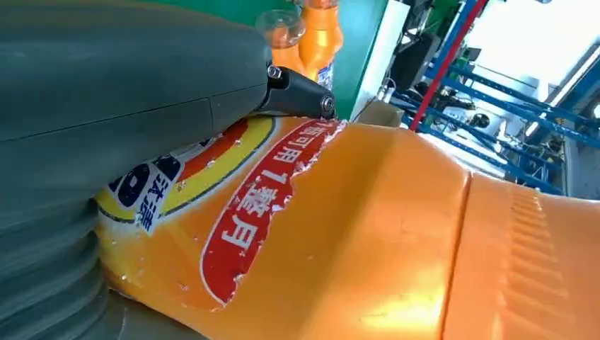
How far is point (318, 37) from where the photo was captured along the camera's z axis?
41.9 centimetres

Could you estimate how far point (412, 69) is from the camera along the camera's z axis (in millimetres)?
1118

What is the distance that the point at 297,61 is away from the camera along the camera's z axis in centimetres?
39.3

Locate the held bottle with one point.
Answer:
[368, 234]
